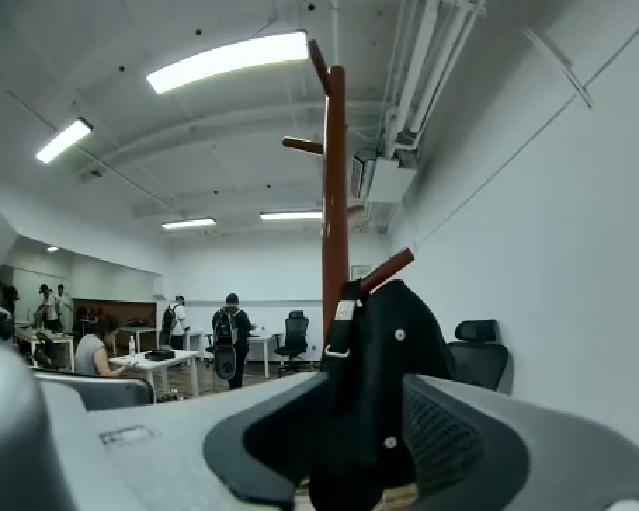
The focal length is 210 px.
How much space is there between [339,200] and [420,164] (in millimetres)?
3110

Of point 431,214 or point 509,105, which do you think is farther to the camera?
point 431,214

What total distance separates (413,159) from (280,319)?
4.33m

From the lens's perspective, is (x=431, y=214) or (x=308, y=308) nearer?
(x=431, y=214)

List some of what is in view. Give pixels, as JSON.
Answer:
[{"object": "bag", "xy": [371, 386]}]

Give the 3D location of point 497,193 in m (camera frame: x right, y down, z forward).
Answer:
(1.284, -0.492, 1.192)

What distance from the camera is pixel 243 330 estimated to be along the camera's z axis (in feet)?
10.03

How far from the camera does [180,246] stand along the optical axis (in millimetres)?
5577

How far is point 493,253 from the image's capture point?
4.159 feet

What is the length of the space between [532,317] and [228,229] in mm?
5946

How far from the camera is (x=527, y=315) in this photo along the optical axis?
2.924 feet

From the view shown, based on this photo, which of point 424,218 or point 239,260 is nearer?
point 424,218

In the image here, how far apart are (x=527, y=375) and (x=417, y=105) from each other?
2.32m

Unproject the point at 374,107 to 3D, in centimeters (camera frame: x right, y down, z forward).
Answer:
(60.5, -186.7, 230.8)

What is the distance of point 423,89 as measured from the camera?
1.40 meters

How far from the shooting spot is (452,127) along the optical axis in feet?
5.67

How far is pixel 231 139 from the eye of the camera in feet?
9.33

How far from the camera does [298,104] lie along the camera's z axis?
235.2cm
